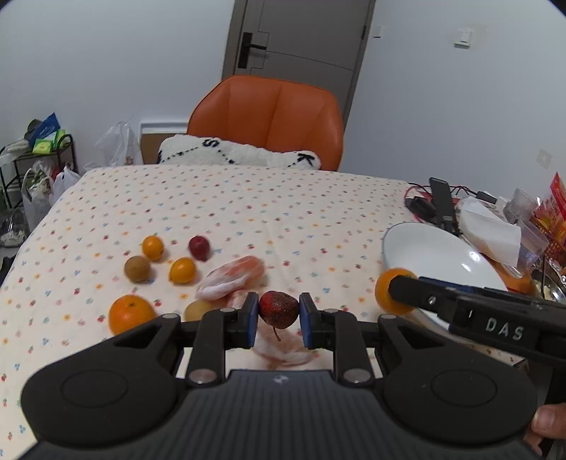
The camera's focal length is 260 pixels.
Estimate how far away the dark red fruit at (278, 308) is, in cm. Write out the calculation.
Physical size: about 2.1 cm
Edge pixels: (278, 291), (278, 329)
Apparent size = 329 - 291 = 38 px
Depth = focal length * physical size / apparent size = 260 * 2.1 / 38 = 14.4 cm
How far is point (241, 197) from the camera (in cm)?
39.1
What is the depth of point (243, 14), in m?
1.112
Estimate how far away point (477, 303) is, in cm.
9.8
